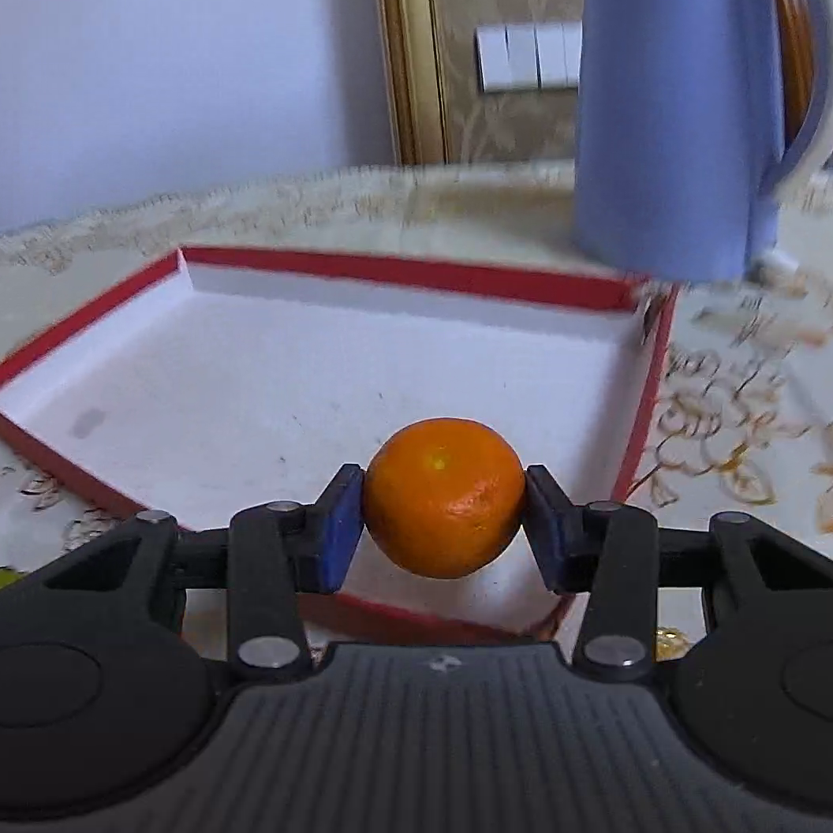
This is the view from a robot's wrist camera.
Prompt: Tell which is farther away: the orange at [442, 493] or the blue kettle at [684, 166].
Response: It's the blue kettle.

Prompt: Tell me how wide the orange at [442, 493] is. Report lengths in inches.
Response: The orange at [442, 493]: about 1.4in.

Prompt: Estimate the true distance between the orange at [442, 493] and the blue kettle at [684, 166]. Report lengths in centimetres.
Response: Approximately 27.3cm.

